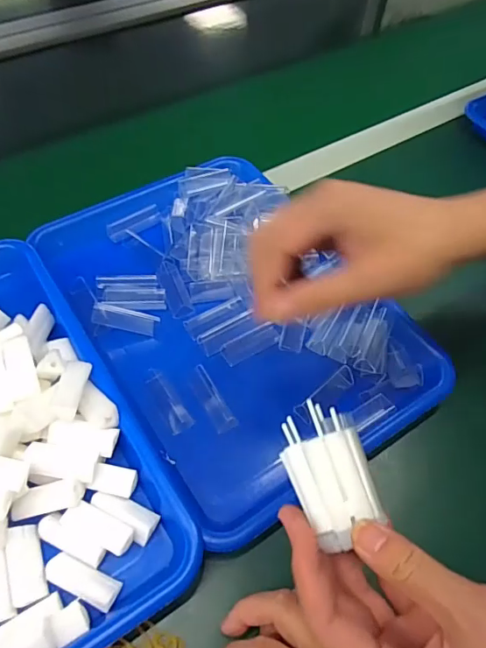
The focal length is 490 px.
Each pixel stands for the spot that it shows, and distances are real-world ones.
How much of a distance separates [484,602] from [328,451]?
8.9cm

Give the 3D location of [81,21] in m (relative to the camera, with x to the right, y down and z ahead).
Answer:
(-0.516, -0.964, 1.555)

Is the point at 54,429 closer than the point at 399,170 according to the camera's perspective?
Yes

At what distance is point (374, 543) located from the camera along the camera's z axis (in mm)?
228

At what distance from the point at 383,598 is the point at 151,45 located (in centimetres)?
210.3

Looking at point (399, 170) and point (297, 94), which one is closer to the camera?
point (399, 170)

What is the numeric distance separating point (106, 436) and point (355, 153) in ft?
1.449

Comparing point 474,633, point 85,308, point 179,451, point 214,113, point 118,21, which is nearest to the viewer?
point 474,633

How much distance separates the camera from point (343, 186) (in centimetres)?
28.8

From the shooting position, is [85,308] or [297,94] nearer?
[85,308]

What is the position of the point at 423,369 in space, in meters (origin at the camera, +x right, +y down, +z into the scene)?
(0.147, 0.037, 0.398)

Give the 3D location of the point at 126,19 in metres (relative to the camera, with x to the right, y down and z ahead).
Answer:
(-0.389, -1.016, 1.631)

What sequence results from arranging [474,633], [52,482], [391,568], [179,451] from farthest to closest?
[179,451], [52,482], [391,568], [474,633]

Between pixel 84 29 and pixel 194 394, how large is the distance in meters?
1.628

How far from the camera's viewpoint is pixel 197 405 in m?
0.391

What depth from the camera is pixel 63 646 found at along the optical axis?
0.905 feet

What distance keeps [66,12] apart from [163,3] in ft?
1.068

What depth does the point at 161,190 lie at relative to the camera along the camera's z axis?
0.489 meters

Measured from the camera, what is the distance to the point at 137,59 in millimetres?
1888

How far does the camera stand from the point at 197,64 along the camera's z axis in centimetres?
213.7

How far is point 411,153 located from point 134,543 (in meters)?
0.525

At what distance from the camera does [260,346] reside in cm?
41.7

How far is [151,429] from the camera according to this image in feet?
1.207
